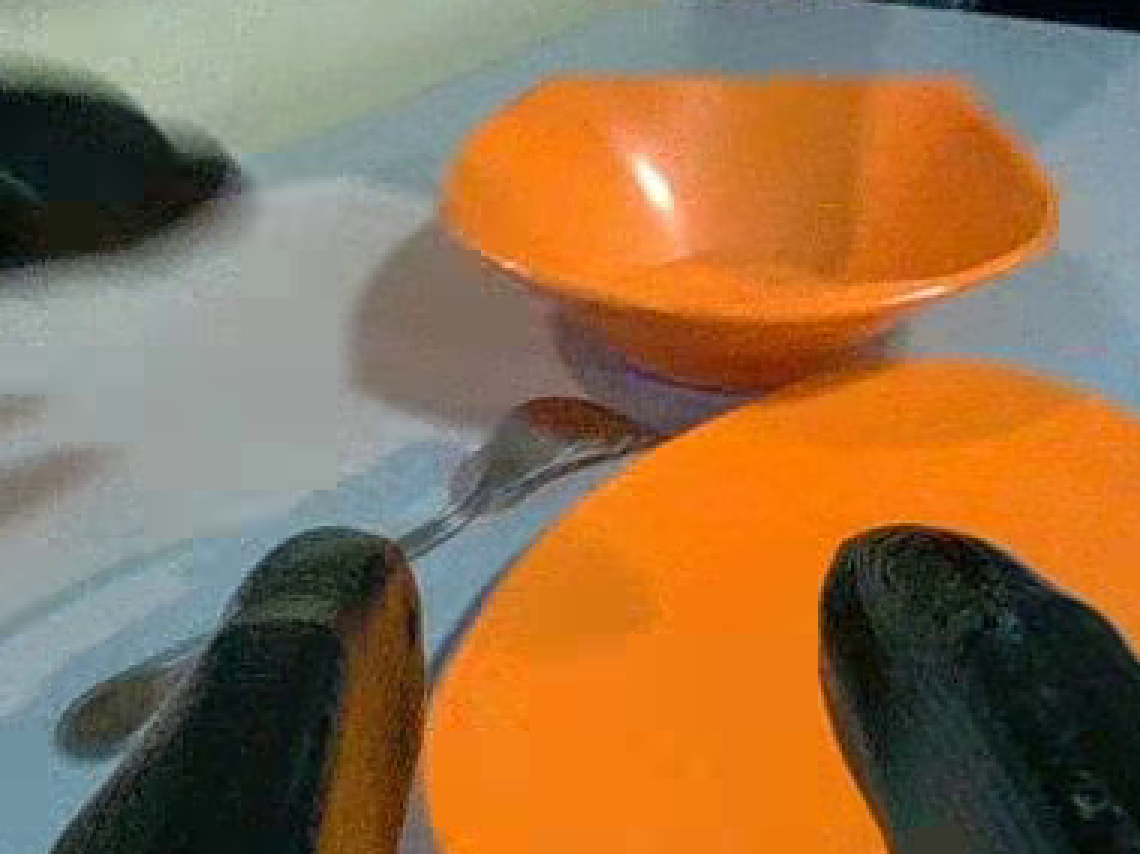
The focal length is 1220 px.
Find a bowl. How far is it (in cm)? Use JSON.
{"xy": [750, 218], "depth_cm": 42.2}
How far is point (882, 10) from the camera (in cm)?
72.2
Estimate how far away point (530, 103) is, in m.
0.42
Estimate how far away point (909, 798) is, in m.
0.08
